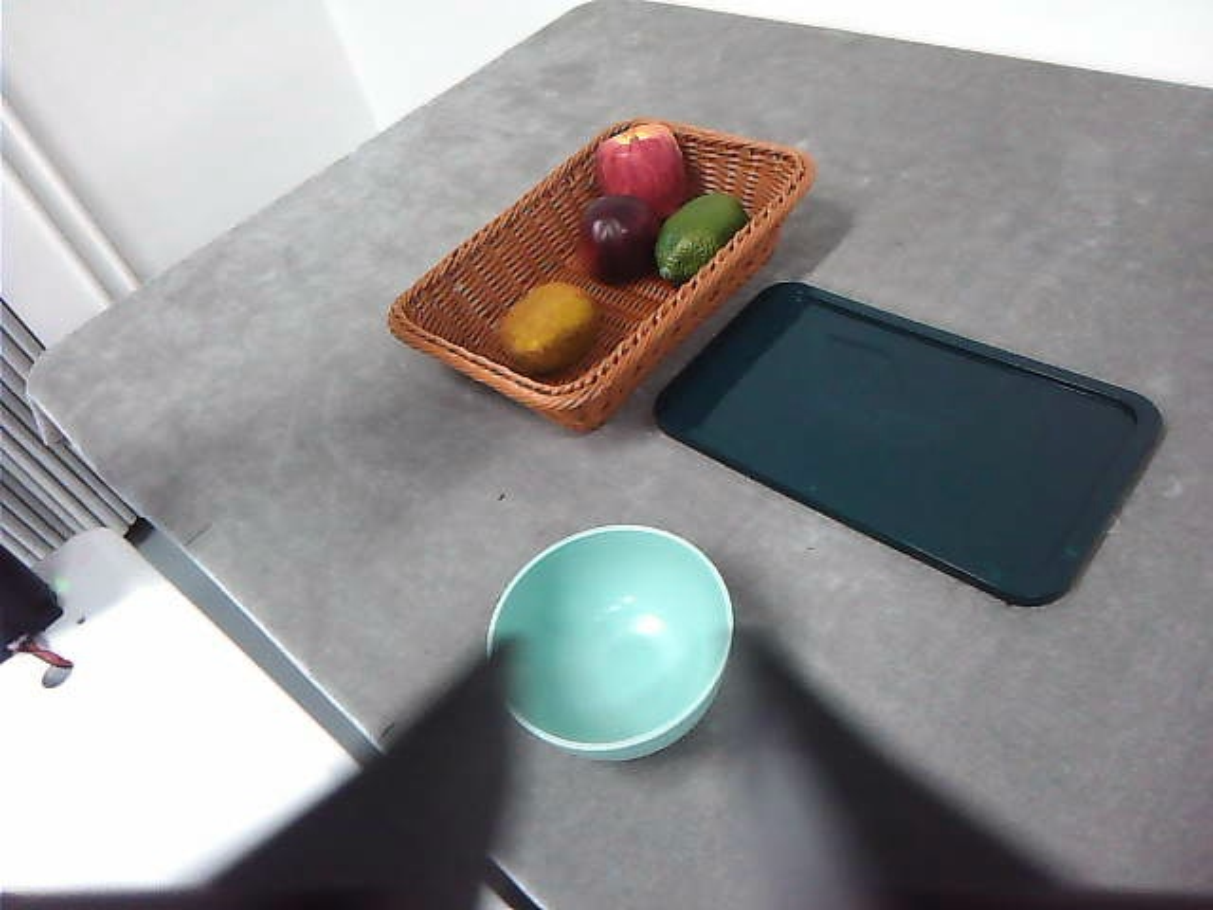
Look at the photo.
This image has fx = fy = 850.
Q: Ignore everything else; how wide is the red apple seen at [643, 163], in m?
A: 0.069 m
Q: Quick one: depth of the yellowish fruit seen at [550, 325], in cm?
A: 56.1 cm
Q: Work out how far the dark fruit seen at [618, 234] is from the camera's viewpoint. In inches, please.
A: 23.9 in
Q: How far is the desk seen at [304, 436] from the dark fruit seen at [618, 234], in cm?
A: 26.9 cm
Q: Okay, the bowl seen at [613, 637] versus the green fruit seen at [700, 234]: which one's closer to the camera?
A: the bowl
